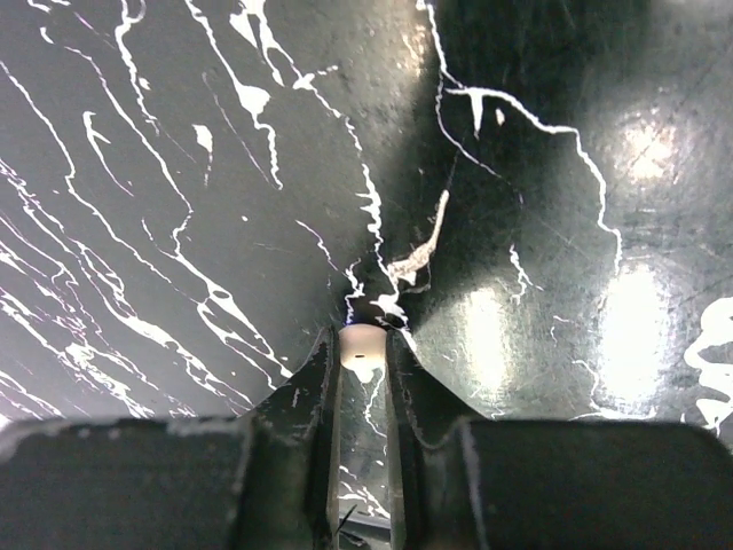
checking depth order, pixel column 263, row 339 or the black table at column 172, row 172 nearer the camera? black table at column 172, row 172
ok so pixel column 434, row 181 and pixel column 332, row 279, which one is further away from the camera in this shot pixel column 332, row 279
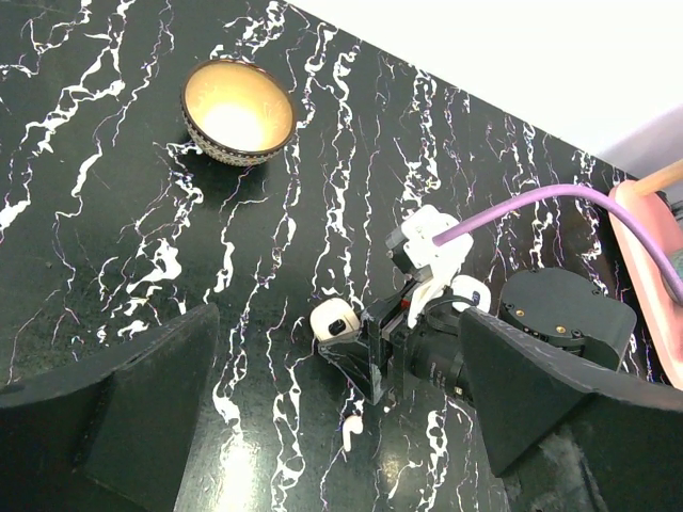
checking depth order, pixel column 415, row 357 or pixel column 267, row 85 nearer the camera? pixel column 415, row 357
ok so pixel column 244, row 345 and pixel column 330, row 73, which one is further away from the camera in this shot pixel column 330, row 73
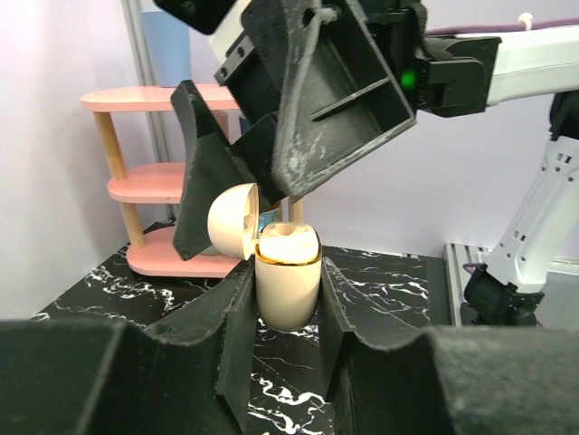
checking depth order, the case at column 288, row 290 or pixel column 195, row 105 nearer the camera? case at column 288, row 290
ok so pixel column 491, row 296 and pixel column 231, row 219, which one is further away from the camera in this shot pixel column 491, row 296
